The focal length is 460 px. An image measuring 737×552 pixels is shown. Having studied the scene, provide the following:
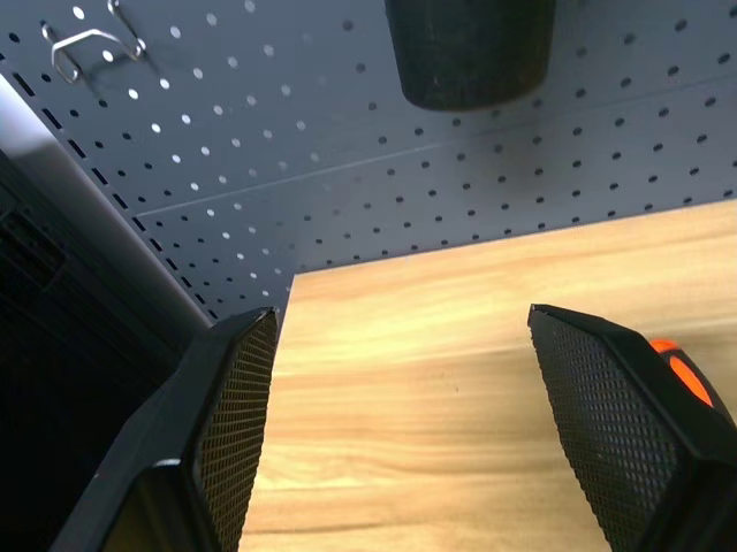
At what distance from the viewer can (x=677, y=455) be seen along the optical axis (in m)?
0.06

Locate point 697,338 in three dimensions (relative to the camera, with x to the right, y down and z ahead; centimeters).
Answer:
(20.2, 3.7, 27.8)

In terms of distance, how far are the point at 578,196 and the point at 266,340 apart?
338 mm

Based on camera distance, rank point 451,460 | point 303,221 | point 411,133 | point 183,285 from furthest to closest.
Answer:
point 183,285 → point 303,221 → point 411,133 → point 451,460

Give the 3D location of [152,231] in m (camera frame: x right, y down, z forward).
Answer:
(-0.211, -0.046, 0.442)

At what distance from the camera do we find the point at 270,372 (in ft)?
0.32

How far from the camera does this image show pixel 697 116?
30.5 cm

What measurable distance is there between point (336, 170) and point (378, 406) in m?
0.18

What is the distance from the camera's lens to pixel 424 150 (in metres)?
0.34

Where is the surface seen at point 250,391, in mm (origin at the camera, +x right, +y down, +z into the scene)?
(-21, 20, 81)

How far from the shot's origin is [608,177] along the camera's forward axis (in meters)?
0.35

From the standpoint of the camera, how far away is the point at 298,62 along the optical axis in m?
0.30

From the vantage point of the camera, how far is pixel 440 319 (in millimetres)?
347

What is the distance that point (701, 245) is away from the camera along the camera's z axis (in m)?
0.32

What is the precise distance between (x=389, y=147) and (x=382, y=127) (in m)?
0.02

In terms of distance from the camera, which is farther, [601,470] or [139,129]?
[139,129]

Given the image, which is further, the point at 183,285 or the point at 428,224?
the point at 183,285

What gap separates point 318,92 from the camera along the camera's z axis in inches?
12.37

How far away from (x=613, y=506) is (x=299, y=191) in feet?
1.14

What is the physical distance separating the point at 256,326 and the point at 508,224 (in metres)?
0.34

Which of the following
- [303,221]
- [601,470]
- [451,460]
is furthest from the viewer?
[303,221]

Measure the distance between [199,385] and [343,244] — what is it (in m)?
0.36
